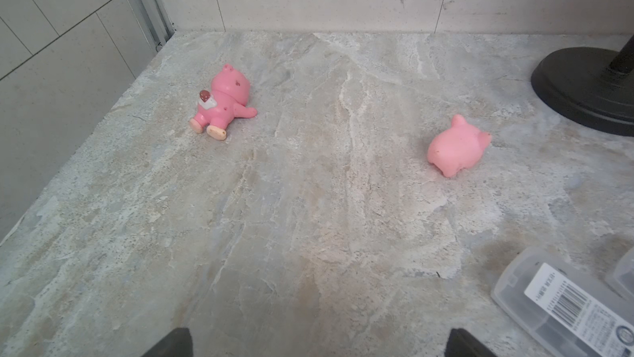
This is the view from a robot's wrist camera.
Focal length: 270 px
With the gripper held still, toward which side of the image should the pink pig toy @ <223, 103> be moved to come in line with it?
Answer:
right
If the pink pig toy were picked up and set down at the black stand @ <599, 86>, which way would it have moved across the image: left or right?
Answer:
right
